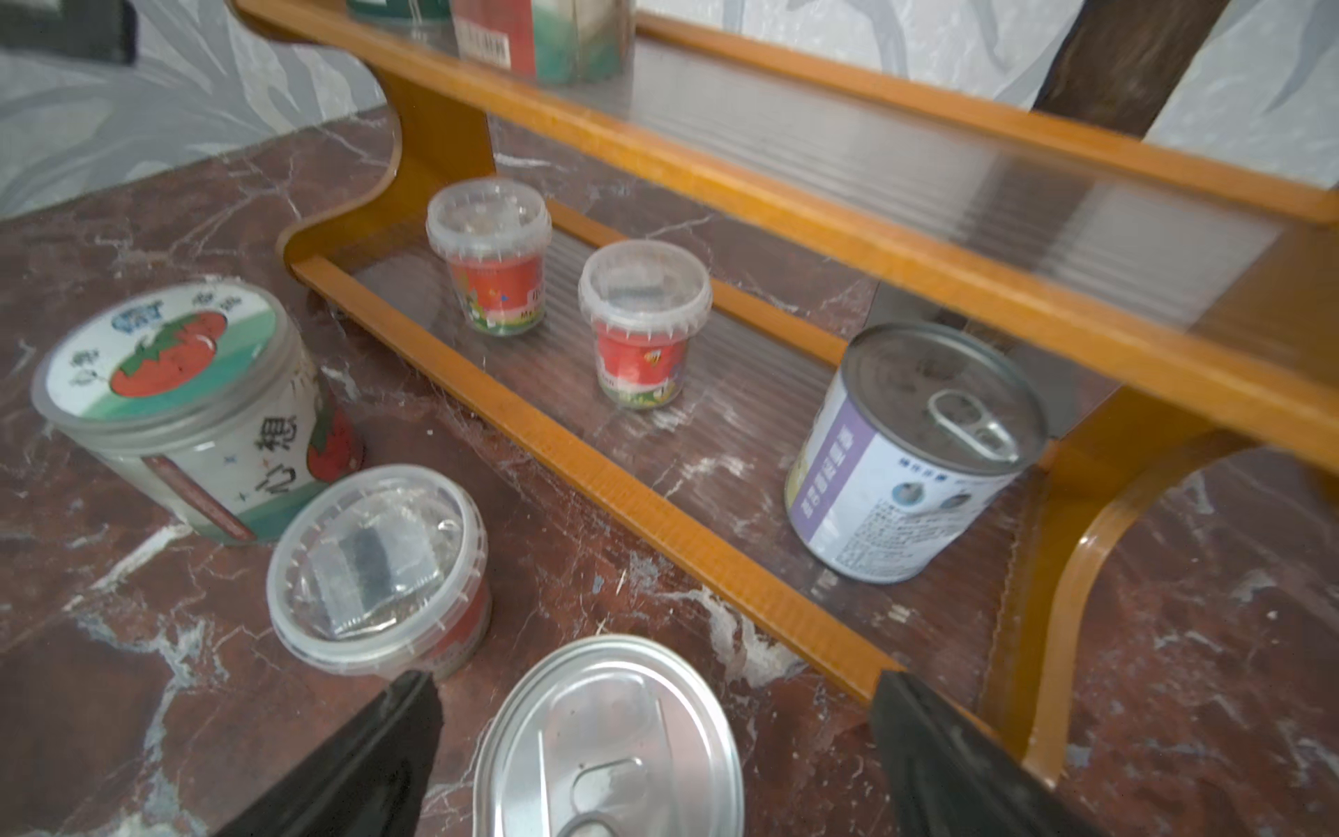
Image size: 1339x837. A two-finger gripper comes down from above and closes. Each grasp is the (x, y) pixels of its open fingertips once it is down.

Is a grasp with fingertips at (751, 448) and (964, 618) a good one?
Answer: No

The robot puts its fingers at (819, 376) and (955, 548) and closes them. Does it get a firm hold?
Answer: Yes

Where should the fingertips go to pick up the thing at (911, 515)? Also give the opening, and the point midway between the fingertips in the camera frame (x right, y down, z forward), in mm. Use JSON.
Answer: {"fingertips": [[814, 384], [1013, 511]], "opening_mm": 90, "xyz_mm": [108, 8, 203]}

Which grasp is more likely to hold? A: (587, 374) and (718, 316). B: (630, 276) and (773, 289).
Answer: A

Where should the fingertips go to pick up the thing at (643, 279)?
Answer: [[566, 326], [723, 334]]

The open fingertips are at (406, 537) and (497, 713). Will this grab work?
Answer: No

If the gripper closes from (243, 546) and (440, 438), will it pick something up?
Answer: No

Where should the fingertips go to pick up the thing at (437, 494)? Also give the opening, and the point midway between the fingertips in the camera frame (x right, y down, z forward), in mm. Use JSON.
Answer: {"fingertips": [[294, 693], [500, 512]], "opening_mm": 90, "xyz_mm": [-98, 63, 189]}

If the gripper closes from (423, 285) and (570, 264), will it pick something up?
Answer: Yes

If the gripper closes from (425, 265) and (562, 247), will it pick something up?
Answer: Yes

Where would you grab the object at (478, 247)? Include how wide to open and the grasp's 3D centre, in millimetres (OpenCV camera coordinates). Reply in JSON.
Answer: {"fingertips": [[421, 273], [568, 252]], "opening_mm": 90, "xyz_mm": [-98, -93, 295]}

